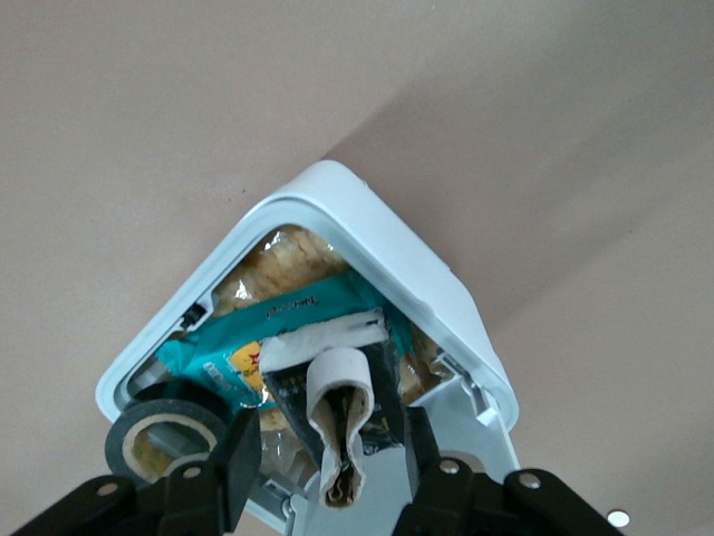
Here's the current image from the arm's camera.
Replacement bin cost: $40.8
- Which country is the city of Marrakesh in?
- Marrakesh is in Morocco.
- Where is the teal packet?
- The teal packet is inside the white bin.
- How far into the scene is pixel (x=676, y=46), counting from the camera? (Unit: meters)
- Roughly 0.232 meters.
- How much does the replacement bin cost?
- The replacement bin costs $40.8.
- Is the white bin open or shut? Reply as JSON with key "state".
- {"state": "open"}
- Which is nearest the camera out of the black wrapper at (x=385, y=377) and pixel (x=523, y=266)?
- The black wrapper at (x=385, y=377), it seems.
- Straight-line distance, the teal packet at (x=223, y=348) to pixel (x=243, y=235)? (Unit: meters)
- Roughly 0.064 meters.
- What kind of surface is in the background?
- A plain, smooth beige surface
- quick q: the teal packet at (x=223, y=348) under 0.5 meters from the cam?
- yes
